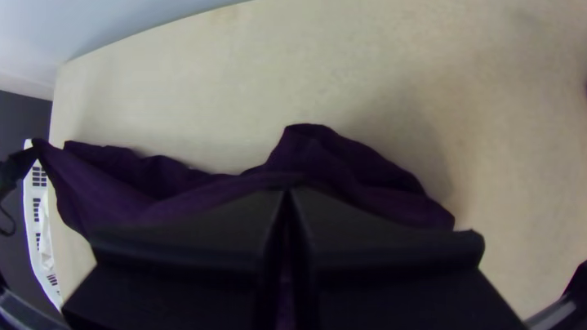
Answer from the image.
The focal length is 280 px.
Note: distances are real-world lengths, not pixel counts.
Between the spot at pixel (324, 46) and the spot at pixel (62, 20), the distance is 17.6 inches.
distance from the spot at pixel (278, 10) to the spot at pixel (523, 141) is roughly 10.0 inches
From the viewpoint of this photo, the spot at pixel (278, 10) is 9.6 inches away.
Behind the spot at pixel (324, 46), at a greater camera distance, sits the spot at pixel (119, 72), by 5.1 inches.
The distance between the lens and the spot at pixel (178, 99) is 11.8 inches.
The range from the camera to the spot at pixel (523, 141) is 6.4 inches.
